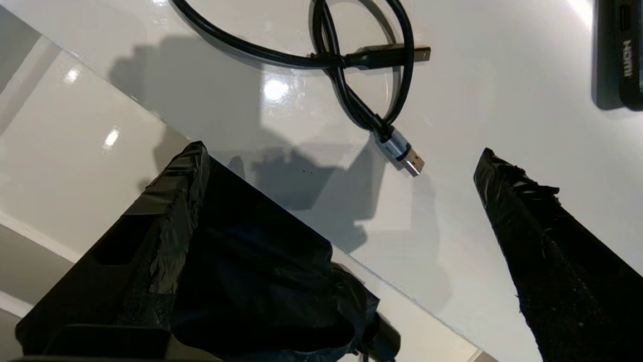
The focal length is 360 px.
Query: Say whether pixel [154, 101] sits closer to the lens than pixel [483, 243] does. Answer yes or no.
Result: Yes
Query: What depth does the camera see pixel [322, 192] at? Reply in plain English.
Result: It's roughly 23.9 cm from the lens.
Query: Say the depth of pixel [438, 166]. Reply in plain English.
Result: Looks like 25.8 cm.
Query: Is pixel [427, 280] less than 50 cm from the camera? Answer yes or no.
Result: Yes
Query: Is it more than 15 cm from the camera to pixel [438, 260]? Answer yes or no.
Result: Yes
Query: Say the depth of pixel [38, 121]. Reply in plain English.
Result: Roughly 27.8 cm.
